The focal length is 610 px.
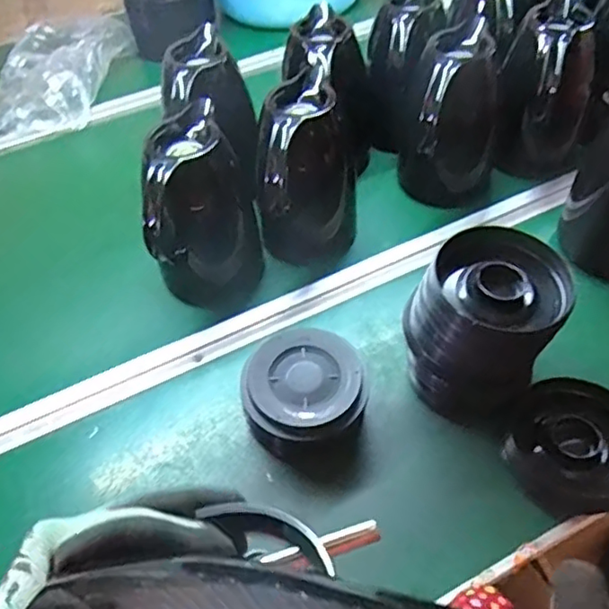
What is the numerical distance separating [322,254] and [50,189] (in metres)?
0.44

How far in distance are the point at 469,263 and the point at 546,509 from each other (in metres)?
0.25

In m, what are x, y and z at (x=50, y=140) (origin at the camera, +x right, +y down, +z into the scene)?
(-0.410, -0.265, 0.982)

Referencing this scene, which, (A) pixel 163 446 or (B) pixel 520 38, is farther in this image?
(B) pixel 520 38

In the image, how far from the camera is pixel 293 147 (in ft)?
2.33

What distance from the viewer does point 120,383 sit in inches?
26.22

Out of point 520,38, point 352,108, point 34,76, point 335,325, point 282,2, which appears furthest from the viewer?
point 282,2

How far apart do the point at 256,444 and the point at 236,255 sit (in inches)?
9.45

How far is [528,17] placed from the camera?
2.523ft

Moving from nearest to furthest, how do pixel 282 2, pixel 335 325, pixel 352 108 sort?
pixel 335 325 < pixel 352 108 < pixel 282 2

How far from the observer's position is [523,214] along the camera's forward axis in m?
0.81

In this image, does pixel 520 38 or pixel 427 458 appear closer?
pixel 427 458

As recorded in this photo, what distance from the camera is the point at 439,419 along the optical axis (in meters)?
0.63

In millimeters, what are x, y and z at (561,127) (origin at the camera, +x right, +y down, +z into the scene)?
(348, -238, 820)

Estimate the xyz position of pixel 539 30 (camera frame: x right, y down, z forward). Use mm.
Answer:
(292, -341, 754)

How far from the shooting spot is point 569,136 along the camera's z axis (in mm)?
838

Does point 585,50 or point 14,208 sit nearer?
point 585,50

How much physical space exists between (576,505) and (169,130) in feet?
1.80

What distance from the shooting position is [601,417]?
1.919 feet

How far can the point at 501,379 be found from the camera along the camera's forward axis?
615mm

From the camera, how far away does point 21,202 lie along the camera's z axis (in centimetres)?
90.0

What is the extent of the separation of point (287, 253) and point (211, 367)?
0.18 meters

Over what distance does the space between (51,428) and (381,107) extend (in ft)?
2.03
